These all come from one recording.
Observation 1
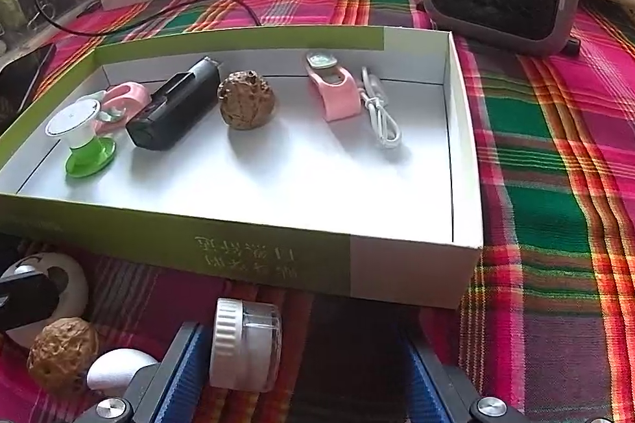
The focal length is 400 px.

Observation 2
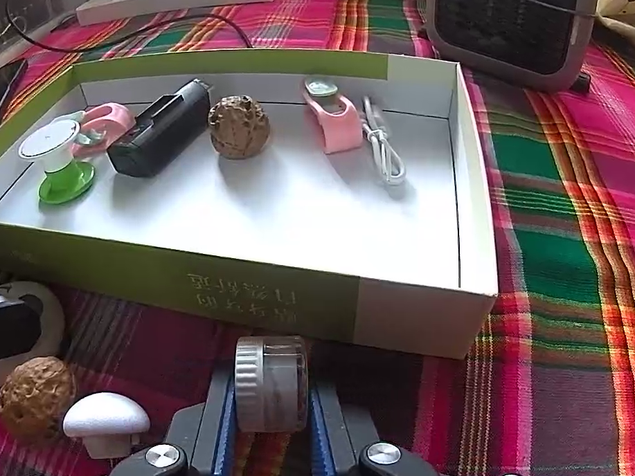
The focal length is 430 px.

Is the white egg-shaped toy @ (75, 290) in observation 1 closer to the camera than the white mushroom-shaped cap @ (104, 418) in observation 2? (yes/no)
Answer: No.
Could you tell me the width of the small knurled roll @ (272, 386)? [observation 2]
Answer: ~0.02m.
